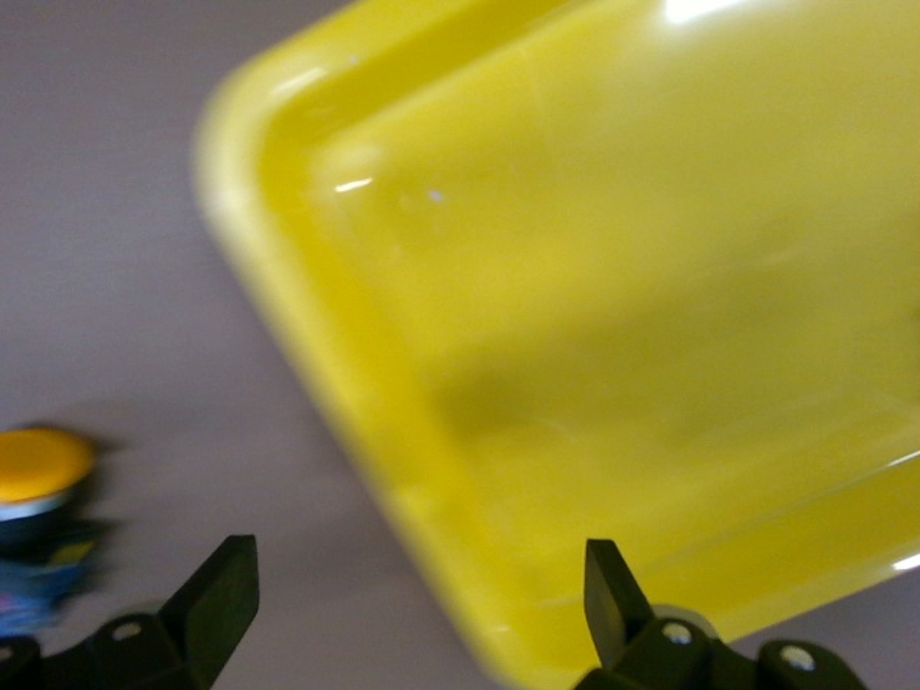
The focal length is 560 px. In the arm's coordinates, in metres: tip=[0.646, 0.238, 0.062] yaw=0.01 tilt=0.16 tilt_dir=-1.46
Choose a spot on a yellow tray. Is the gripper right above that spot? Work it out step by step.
Yellow tray: pixel (580, 258)
Where the gripper would land: (432, 458)
Error right in the image: about 0.057 m
Error up in the image: about 0.076 m
Image right, in the arm's axes = (cos(yaw), sin(yaw)) = (cos(0.01), sin(0.01)) = (1.000, 0.010)
Image up, in the arm's axes = (-sin(yaw), cos(yaw)) = (-0.010, 1.000)
Move = error right * image right + error up * image up = 0.057 * (1.000, 0.010) + 0.076 * (-0.010, 1.000) = (0.056, 0.077) m
Target = tip + move = (0.646, 0.238) + (0.056, 0.077) = (0.702, 0.315) m
Distance to move = sqrt(0.056^2 + 0.077^2) = 0.095 m
Lined up (within 0.02 m)? 0.095 >= 0.02, so no
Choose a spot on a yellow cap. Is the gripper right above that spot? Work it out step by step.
Yellow cap: pixel (43, 460)
Where the gripper would land: (432, 458)
Error right in the image: about -0.147 m
Error up in the image: about 0.005 m
Image right, in the arm's axes = (cos(yaw), sin(yaw)) = (cos(0.01), sin(0.01)) = (1.000, 0.010)
Image up, in the arm's axes = (-sin(yaw), cos(yaw)) = (-0.010, 1.000)
Move = error right * image right + error up * image up = -0.147 * (1.000, 0.010) + 0.005 * (-0.010, 1.000) = (-0.147, 0.004) m
Target = tip + move = (0.646, 0.238) + (-0.147, 0.004) = (0.499, 0.242) m
Distance to move = sqrt((-0.147)^2 + 0.004^2) = 0.147 m
Lined up (within 0.02 m)? 0.147 >= 0.02, so no
